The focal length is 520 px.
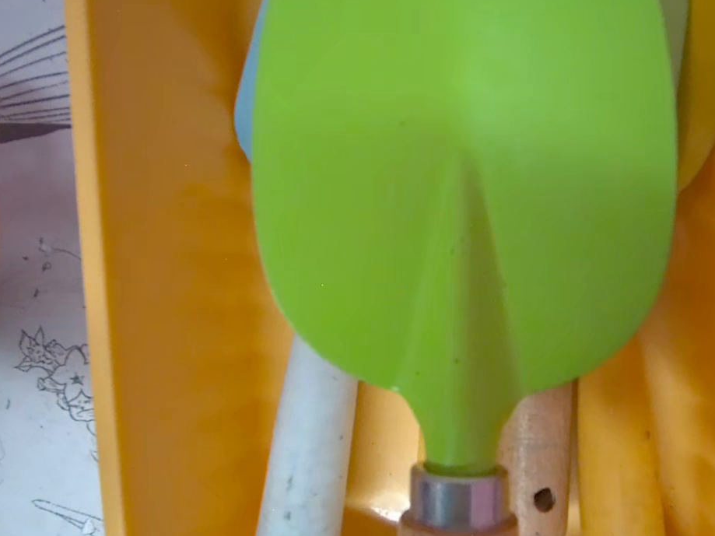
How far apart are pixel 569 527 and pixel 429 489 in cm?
10.7

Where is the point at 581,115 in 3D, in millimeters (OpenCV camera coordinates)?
(35, -22, 78)

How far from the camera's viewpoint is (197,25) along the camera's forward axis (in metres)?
0.165

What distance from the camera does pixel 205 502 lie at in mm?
151

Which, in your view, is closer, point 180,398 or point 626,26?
point 626,26

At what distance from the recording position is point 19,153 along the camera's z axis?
0.225m

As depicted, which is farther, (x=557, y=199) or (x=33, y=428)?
(x=33, y=428)

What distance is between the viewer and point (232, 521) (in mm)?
158

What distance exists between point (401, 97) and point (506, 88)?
0.016 m

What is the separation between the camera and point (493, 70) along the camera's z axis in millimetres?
81

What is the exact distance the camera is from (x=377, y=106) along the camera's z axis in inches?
3.30

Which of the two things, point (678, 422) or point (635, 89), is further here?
point (678, 422)

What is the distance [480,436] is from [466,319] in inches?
0.67

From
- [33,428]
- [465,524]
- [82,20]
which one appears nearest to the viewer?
[465,524]

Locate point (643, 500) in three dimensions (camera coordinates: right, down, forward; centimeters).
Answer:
(8.0, 6.1, 13.0)

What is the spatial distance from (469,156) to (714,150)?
0.098m

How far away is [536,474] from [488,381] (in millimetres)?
80

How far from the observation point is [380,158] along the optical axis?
83 mm

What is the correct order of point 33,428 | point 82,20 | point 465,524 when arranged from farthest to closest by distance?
point 33,428 > point 82,20 > point 465,524

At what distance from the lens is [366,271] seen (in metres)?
0.083

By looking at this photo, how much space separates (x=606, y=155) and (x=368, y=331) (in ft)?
0.148

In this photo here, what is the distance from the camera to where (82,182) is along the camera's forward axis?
13.5 cm

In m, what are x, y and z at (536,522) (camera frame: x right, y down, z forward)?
(0.052, 0.069, 0.140)
